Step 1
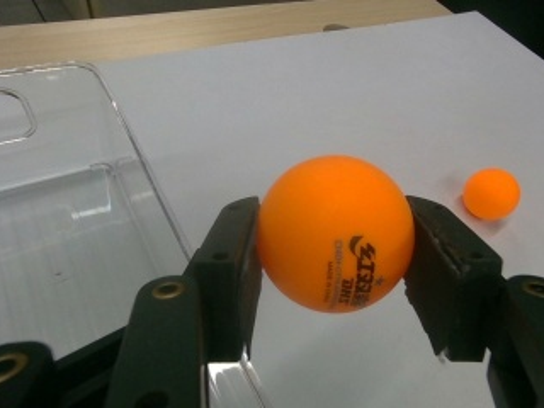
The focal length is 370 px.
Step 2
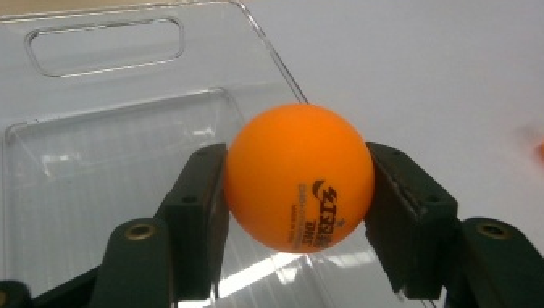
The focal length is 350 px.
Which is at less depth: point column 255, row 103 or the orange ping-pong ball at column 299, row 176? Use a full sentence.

Weighing point column 255, row 103 against the orange ping-pong ball at column 299, row 176 for camera distance, the nearer is the orange ping-pong ball at column 299, row 176.

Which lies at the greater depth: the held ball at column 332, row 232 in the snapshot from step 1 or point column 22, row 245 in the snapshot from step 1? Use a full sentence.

Between the held ball at column 332, row 232 in the snapshot from step 1 and point column 22, row 245 in the snapshot from step 1, the object deeper in the scene is point column 22, row 245 in the snapshot from step 1.

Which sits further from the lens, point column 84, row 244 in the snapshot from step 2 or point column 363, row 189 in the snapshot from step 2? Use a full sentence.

When point column 363, row 189 in the snapshot from step 2 and point column 84, row 244 in the snapshot from step 2 are compared by camera distance, the farther is point column 84, row 244 in the snapshot from step 2.

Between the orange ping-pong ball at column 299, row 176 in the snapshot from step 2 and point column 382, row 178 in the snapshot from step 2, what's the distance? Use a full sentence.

The Euclidean distance from the orange ping-pong ball at column 299, row 176 in the snapshot from step 2 to point column 382, row 178 in the snapshot from step 2 measures 2.3 centimetres.

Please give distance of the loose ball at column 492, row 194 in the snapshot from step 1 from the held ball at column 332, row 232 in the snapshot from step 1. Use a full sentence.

The distance from the loose ball at column 492, row 194 in the snapshot from step 1 to the held ball at column 332, row 232 in the snapshot from step 1 is 24.4 centimetres.

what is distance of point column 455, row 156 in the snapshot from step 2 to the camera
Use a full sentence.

In camera coordinates, point column 455, row 156 in the snapshot from step 2 has a depth of 27.8 centimetres.

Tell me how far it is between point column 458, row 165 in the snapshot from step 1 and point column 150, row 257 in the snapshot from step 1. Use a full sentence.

From point column 458, row 165 in the snapshot from step 1 to point column 150, row 257 in the snapshot from step 1 it is 26.6 centimetres.

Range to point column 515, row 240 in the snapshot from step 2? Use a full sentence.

From the lens, point column 515, row 240 in the snapshot from step 2 is about 6.4 centimetres away.

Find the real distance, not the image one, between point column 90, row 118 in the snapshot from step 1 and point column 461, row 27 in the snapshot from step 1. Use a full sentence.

The straight-line distance between point column 90, row 118 in the snapshot from step 1 and point column 461, row 27 in the snapshot from step 1 is 48.3 centimetres.

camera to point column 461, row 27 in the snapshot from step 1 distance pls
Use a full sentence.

Along the camera's viewing axis, point column 461, row 27 in the snapshot from step 1 is 49.1 centimetres out.

